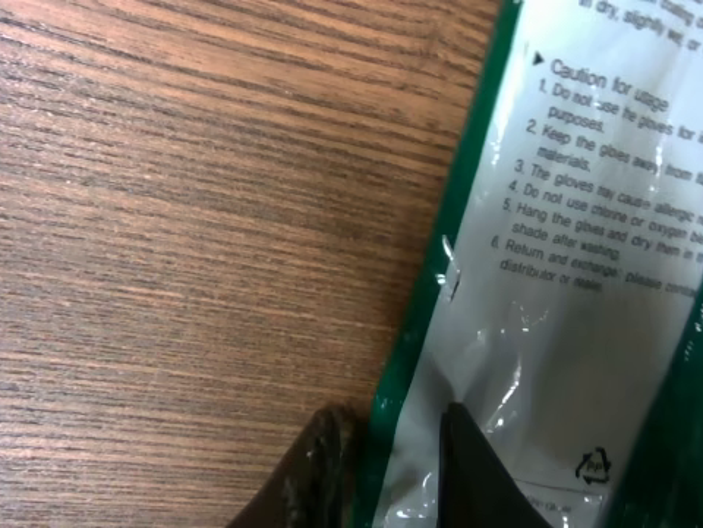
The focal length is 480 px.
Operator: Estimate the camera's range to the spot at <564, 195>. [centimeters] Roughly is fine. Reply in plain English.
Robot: The spot at <564, 195> lies at roughly 9 centimeters from the camera.
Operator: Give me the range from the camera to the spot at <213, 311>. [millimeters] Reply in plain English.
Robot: In camera coordinates, the spot at <213, 311> has a depth of 93 millimeters.
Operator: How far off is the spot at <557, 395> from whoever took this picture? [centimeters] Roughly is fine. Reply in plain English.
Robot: Relative to the camera, the spot at <557, 395> sits at a depth of 10 centimeters.
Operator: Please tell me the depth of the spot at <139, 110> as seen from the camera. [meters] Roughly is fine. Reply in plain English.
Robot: The range from the camera to the spot at <139, 110> is 0.09 meters.
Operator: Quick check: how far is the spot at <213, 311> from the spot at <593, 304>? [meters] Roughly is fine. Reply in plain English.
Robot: From the spot at <213, 311> to the spot at <593, 304> it is 0.08 meters.
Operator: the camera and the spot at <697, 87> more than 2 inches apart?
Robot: Yes.
